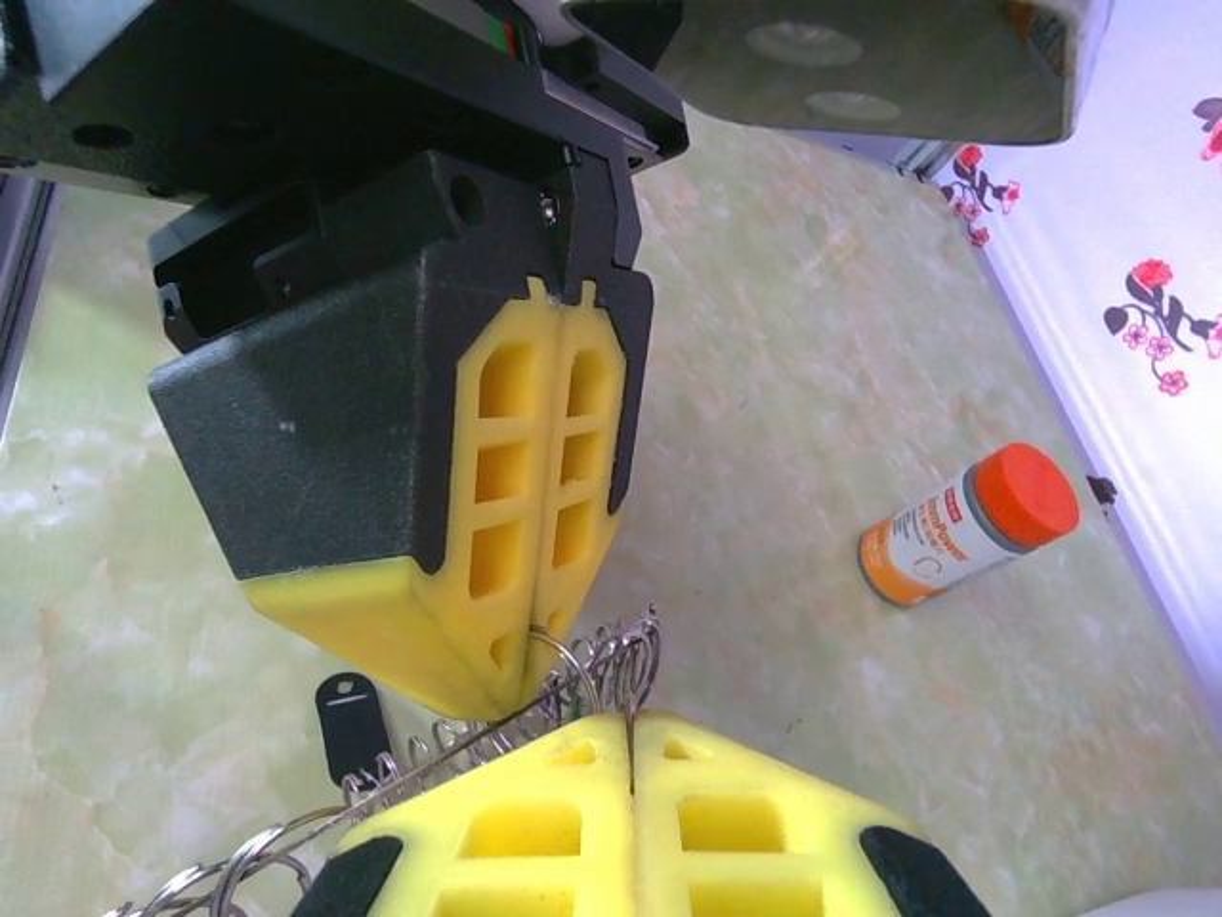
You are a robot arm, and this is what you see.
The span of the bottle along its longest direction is 118 mm.
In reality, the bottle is 47 mm wide.
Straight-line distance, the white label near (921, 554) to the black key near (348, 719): 297 mm.
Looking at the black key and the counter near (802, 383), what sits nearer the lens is the black key.
